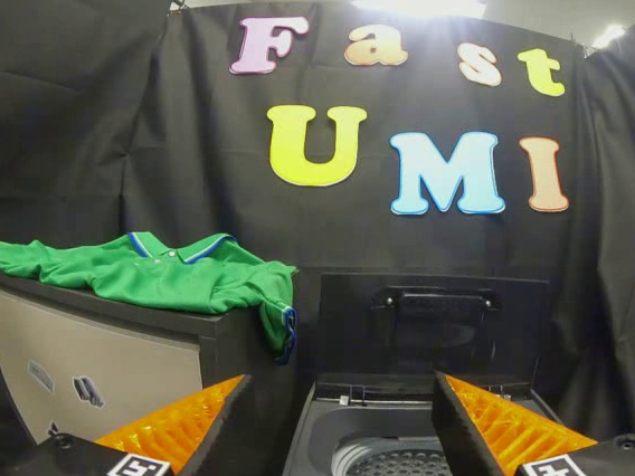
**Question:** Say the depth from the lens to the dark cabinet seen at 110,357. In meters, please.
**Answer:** Estimated at 0.272 meters.

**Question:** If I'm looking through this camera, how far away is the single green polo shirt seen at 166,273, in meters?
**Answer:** Looks like 0.365 meters.

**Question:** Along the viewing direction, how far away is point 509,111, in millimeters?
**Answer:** Around 1043 millimeters.

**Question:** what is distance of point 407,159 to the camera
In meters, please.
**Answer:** I'd say 1.077 meters.

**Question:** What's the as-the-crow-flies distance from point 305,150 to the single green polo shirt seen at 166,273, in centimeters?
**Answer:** Best guess: 84.6 centimeters.

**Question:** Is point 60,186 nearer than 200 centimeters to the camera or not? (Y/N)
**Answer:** Y

